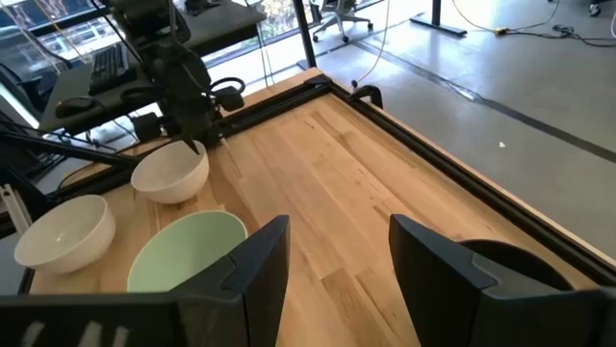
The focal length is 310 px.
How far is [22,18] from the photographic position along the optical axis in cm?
268.7

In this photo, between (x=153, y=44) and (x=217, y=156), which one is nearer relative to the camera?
(x=153, y=44)

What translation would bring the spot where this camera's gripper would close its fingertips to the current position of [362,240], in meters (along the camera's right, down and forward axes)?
(0.064, 0.083, 0.373)

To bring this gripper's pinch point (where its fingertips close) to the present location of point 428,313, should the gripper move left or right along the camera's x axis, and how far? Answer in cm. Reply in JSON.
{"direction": "right", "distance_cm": 1.8}

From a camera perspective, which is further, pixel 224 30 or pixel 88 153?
pixel 224 30

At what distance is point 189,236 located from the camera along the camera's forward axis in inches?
18.36

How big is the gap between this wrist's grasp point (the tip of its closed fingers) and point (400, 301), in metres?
0.34

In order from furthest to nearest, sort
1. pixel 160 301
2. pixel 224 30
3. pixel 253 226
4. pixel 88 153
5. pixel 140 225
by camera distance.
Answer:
pixel 224 30
pixel 88 153
pixel 140 225
pixel 253 226
pixel 160 301

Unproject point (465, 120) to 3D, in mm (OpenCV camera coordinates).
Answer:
(986, -352, 2034)

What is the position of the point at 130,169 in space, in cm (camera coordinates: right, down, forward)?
(-44.0, -1.2, 74.7)

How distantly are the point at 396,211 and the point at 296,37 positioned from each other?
364.2cm

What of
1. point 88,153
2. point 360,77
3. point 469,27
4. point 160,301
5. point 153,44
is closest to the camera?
point 160,301

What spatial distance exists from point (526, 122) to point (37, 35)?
3.96 meters

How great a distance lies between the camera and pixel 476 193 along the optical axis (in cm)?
49.5

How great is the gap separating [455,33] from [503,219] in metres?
3.13

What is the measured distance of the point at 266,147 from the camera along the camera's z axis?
722 millimetres

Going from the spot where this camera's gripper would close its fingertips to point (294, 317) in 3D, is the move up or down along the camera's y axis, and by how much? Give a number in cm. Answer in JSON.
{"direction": "down", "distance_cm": 17.2}

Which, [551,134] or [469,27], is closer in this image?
[551,134]

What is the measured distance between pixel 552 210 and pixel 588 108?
0.91 m

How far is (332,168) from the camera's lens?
2.040ft

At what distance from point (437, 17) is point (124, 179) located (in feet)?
11.31

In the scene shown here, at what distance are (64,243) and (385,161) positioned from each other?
61.9 cm

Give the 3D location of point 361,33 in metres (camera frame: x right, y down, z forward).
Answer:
(0.536, -1.587, 3.524)

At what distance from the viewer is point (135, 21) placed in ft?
1.43

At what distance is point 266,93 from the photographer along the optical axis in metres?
0.92

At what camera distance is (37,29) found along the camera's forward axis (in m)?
2.77

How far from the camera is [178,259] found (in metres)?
0.46
